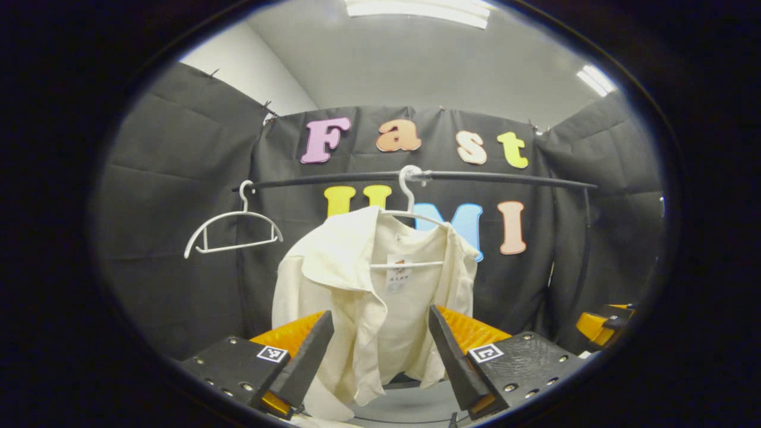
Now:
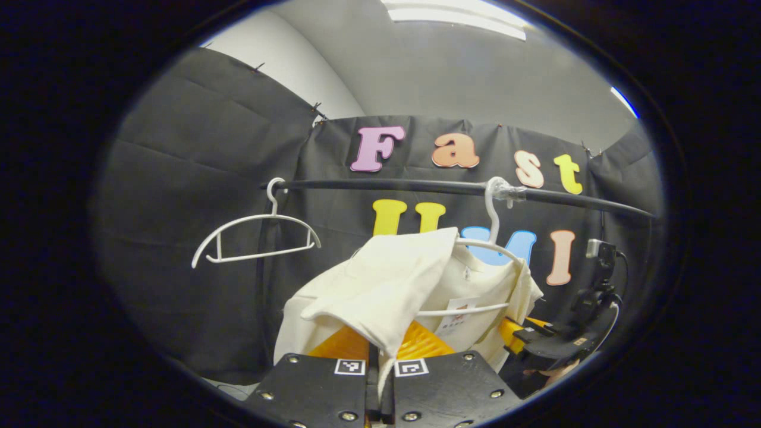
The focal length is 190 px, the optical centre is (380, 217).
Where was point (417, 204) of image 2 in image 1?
[364, 188]
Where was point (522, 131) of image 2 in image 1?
[464, 113]
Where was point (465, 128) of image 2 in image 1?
[409, 114]
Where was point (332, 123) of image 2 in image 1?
[281, 120]
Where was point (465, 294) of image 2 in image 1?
[399, 251]
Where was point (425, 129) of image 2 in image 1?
[370, 118]
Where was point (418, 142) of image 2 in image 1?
[364, 131]
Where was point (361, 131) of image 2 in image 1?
[309, 125]
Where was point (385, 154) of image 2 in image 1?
[332, 145]
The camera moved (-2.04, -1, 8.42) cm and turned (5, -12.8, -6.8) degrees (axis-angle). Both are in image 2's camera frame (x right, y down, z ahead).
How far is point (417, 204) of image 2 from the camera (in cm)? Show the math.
In image 1: (364, 188)
Lens distortion: small
Corrected for the turn = (364, 188) rotated by (-5, 12.8, 6.8) degrees = (409, 205)
Parallax in x = 409 - 417 = -8 px, too small to triangulate
Estimated depth: about 84.3 cm
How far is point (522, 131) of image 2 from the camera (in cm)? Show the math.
In image 1: (464, 113)
Lens distortion: too large to triangulate
Estimated depth: about 80.3 cm
